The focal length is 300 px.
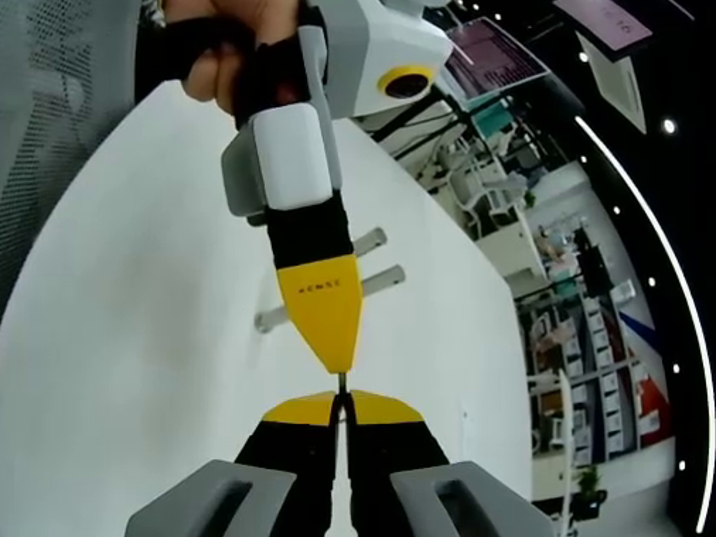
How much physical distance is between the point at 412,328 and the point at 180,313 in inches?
12.04

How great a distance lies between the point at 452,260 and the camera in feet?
2.084

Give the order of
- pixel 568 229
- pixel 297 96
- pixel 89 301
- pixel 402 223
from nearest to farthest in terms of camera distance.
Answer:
1. pixel 297 96
2. pixel 89 301
3. pixel 402 223
4. pixel 568 229

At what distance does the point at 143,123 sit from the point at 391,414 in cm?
29.5

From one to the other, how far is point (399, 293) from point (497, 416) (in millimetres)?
418

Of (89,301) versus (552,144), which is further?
(552,144)

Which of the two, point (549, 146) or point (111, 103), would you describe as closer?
point (111, 103)

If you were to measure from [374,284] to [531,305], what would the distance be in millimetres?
4194

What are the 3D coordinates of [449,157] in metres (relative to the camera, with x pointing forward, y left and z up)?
(2.347, -0.787, 0.933)

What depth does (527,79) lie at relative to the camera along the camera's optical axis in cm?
48.6

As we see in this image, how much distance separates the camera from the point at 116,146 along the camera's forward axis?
174 mm

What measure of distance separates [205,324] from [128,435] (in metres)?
0.103

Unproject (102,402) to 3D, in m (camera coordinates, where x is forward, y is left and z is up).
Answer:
(0.119, 0.153, -0.084)

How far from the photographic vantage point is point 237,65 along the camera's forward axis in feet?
0.303

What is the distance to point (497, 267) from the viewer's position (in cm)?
339.9

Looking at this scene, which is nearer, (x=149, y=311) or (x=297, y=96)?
(x=297, y=96)

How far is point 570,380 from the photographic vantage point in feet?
12.281

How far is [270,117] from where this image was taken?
0.077 meters

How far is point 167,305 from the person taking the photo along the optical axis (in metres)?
0.179

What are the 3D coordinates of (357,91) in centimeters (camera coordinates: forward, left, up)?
(12.3, -0.1, 8.3)

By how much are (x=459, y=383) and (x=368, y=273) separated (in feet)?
0.859

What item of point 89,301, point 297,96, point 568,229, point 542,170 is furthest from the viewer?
point 542,170

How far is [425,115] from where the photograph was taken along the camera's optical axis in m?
1.874
